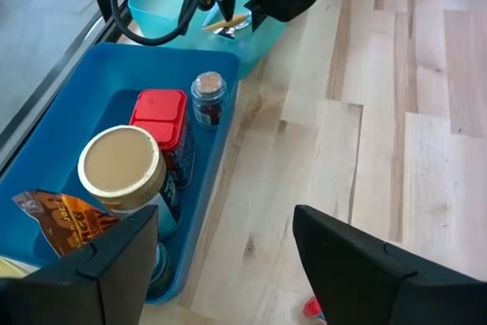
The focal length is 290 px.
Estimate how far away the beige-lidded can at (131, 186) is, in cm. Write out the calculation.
Real size ≈ 5.2 cm
Edges: (112, 209), (160, 152)
Size in the image = √((160 − 112)² + (209 − 152)²) = 75 px
Depth = focal length × real size ÷ size in the image = 290 × 5.2 ÷ 75 = 20.1 cm
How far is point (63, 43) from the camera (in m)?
2.06
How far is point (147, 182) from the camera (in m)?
0.20
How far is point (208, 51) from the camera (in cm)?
31.4
